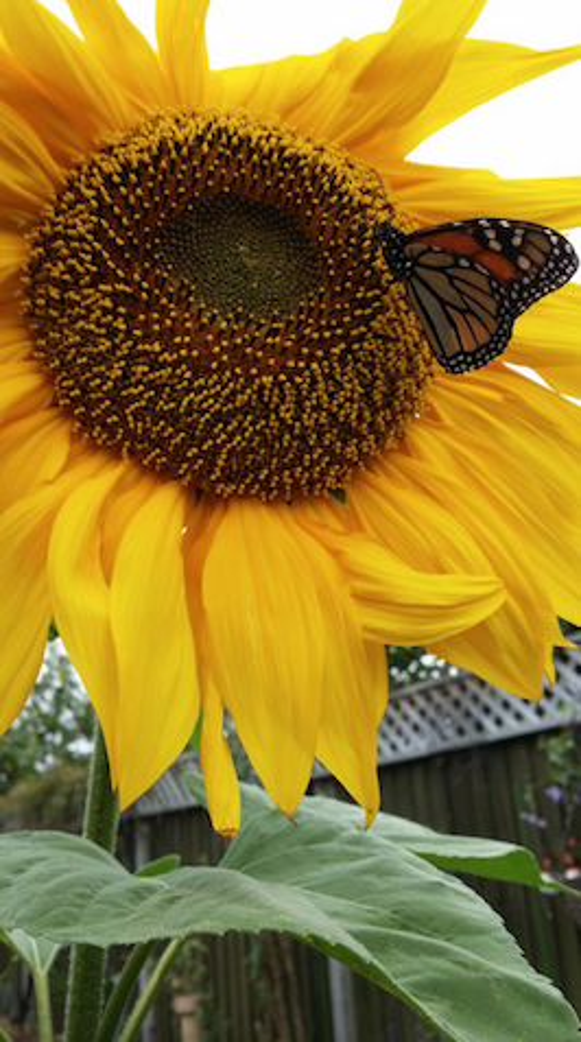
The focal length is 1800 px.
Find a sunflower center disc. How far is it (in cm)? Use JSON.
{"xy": [226, 306], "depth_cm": 51.4}
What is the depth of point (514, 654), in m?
0.490
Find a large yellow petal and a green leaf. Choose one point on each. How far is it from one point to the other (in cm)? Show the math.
Large yellow petal: pixel (151, 645), depth ≈ 45.0 cm
Green leaf: pixel (411, 839), depth ≈ 58.7 cm
Difference in the image plane ≈ 10.4 cm
Depth difference = 58.7 − 45.0 = 13.7 cm
Straight-line distance = √(difference in the image plane² + depth difference²) = √(10.4² + 13.7²) = 17.2 cm
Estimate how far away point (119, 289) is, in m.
0.500
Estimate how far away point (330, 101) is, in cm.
52.2
